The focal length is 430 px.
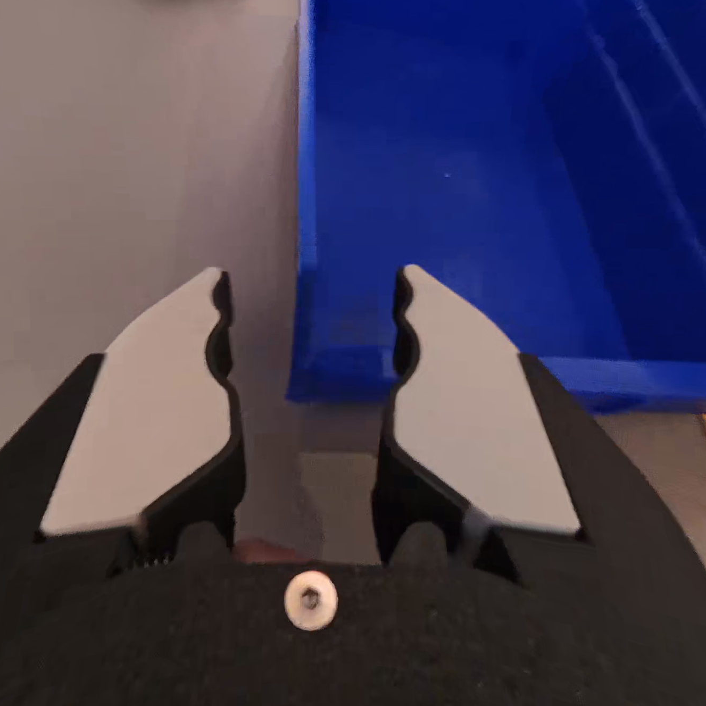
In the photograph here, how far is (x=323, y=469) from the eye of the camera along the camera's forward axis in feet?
0.608

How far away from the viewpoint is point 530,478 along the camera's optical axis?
2.83 inches

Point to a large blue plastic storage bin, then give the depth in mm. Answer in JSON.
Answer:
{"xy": [498, 151], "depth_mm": 280}

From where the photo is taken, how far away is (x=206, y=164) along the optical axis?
0.715ft

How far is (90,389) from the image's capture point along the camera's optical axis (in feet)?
0.261

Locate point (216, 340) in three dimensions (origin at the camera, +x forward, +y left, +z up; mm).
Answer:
(94, 31, 4)

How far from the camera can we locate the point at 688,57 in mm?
223

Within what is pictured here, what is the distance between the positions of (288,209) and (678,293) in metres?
0.202

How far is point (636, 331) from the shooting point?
24.6cm

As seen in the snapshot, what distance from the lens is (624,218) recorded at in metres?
0.251

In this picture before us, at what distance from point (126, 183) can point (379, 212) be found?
0.135 metres

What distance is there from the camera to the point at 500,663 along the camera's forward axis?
5.0 centimetres

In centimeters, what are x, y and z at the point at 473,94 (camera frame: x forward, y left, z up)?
(29.5, -8.5, 18.9)

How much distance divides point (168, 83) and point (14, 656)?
278 mm
